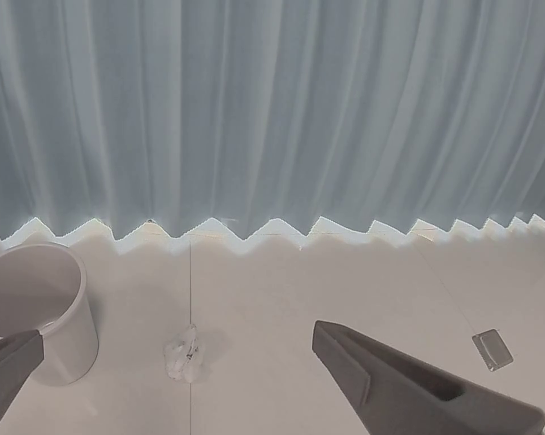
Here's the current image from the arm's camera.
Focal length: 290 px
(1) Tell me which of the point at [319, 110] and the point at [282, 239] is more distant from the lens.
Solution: The point at [282, 239]
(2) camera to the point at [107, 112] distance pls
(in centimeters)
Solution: 56.2 cm
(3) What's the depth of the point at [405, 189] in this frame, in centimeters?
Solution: 91.4 cm
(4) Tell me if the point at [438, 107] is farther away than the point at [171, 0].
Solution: Yep
